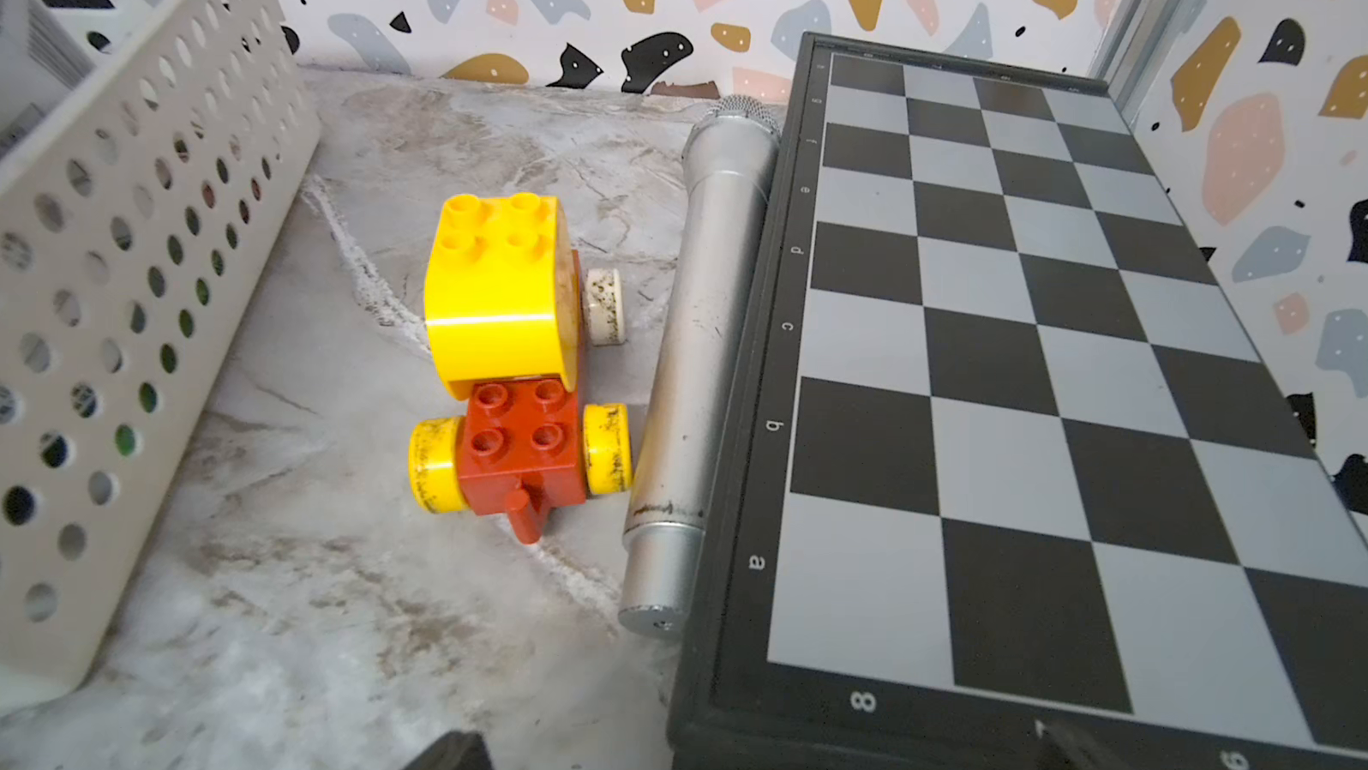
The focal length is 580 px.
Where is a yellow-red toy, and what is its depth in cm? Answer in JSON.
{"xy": [533, 451], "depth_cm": 16.4}
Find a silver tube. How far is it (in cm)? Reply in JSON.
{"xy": [734, 137], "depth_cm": 24.9}
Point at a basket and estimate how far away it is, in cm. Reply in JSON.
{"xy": [117, 230], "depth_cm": 16.2}
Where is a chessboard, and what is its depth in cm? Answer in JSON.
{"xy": [1030, 523], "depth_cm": 15.1}
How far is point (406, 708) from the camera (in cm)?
14.8
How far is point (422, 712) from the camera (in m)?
0.148
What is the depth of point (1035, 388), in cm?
18.1
